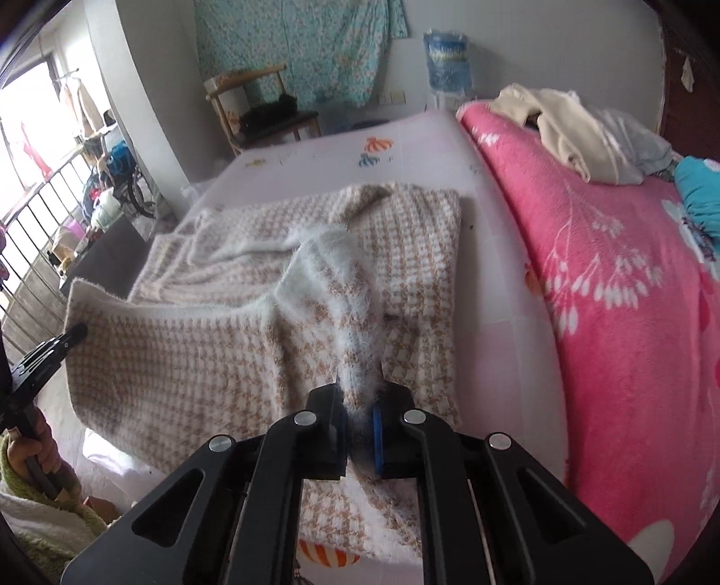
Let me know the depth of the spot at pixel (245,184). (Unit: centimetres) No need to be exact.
50
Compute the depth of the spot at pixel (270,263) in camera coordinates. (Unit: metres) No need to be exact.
0.27
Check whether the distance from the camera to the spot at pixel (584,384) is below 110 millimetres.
No.
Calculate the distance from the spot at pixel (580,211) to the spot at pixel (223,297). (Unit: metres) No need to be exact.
0.40
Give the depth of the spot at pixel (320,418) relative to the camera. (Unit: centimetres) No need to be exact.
8
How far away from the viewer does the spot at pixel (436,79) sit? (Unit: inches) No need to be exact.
44
